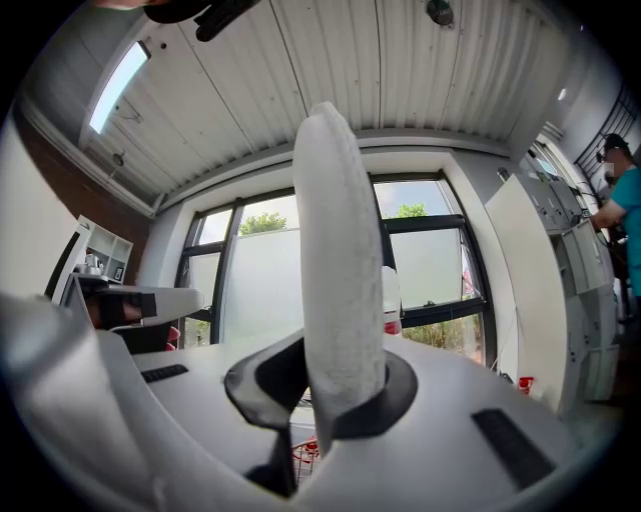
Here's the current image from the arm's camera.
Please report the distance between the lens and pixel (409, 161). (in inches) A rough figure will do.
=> 51 inches
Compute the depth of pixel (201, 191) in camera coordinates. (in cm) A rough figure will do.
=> 162 centimeters
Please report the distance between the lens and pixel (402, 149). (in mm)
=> 1215 millimeters
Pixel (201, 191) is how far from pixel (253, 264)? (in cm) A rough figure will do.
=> 135 centimeters
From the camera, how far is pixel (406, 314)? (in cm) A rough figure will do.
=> 99 centimeters
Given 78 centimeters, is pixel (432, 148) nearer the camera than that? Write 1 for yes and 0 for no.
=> 0
